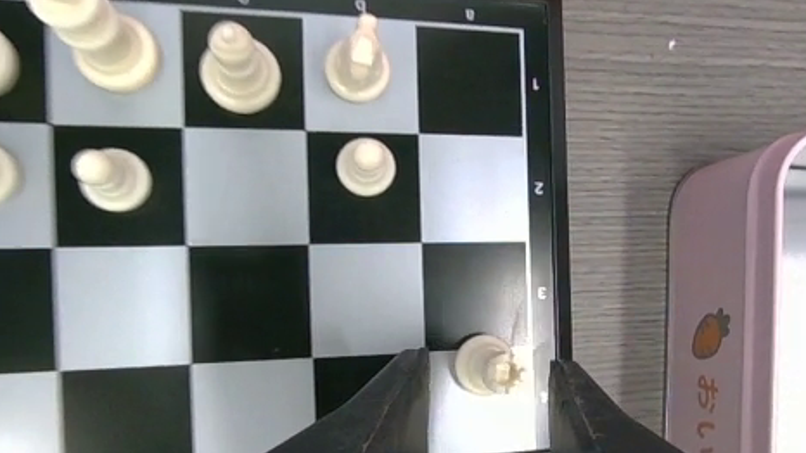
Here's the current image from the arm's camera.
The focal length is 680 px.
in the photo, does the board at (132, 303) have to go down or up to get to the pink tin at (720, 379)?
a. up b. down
b. down
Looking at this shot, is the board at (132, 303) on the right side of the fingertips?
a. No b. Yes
a. No
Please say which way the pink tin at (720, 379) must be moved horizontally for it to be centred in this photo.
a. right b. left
b. left
